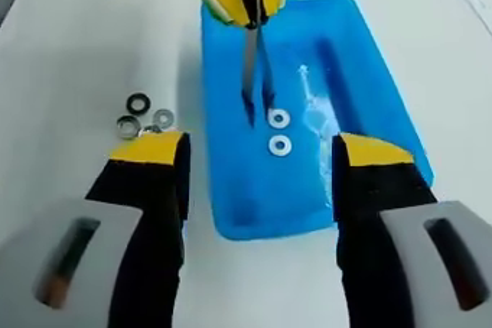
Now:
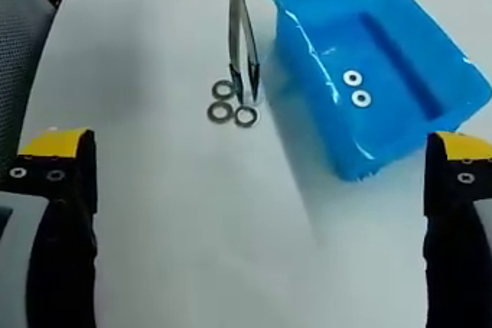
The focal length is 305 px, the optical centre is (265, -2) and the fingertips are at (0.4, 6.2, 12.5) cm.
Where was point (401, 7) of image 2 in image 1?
[360, 44]
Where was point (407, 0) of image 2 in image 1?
[367, 37]
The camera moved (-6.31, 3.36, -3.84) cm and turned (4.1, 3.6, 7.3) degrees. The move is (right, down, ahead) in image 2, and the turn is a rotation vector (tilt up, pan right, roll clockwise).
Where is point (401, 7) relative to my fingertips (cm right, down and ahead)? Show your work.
In image 1: (360, 44)
Lens distortion: too large to triangulate
Estimated depth ≈ 26.3 cm
Right of the camera ≈ 12.7 cm
Down from the camera ≈ 0.9 cm
From the fingertips = (right, down, depth) − fingertips = (12.7, 0.9, 26.3) − (0.4, 6.2, 12.5) = (12.3, -5.3, 13.8) cm
Would closing now pinch that exact spot? no
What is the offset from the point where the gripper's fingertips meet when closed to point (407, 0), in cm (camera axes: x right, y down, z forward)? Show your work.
In image 1: (367, 37)
Lens distortion: too large to triangulate
Estimated depth ≈ 25.6 cm
Right of the camera ≈ 12.9 cm
Down from the camera ≈ 0.2 cm
From the fingertips = (right, down, depth) − fingertips = (12.9, 0.2, 25.6) − (0.4, 6.2, 12.5) = (12.5, -6.0, 13.1) cm
Would closing now pinch that exact spot? no
